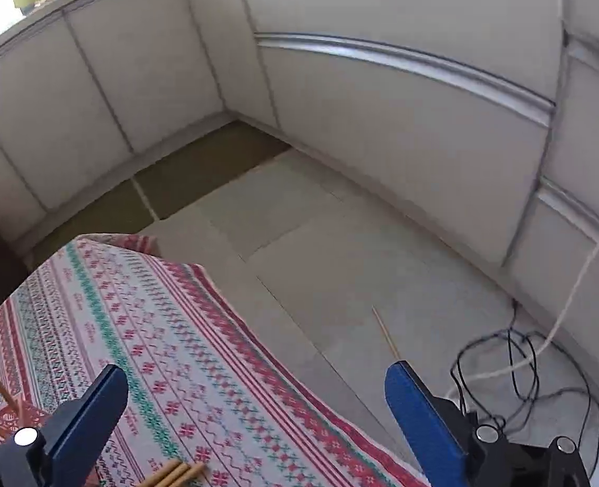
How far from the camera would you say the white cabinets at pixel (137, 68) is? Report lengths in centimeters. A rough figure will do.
I'd say 91 cm.
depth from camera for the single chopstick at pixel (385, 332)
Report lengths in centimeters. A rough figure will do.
Roughly 58 cm from the viewpoint.
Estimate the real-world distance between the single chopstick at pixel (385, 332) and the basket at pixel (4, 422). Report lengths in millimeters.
I get 600 mm.
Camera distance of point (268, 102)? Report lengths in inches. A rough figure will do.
I'd say 36 in.
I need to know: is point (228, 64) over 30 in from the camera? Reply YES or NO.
YES.
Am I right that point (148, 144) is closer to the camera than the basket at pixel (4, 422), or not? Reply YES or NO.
NO.
